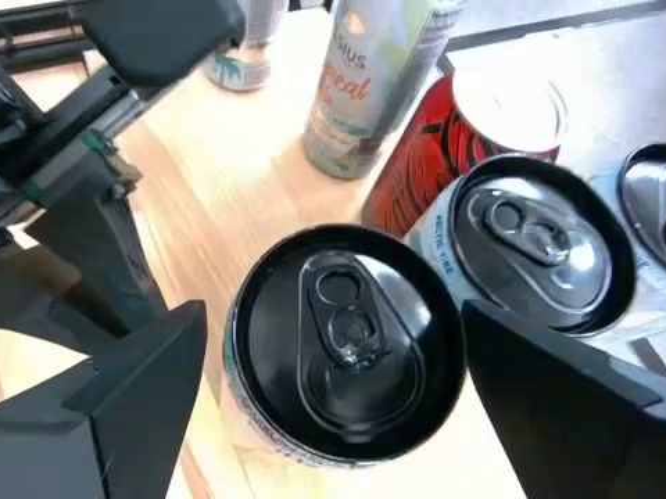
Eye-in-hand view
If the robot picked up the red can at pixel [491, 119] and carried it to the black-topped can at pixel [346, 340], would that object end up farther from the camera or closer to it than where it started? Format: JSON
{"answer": "closer"}
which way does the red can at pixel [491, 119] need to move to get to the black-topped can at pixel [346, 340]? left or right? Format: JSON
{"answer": "left"}
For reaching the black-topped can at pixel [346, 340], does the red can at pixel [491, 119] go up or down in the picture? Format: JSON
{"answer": "down"}
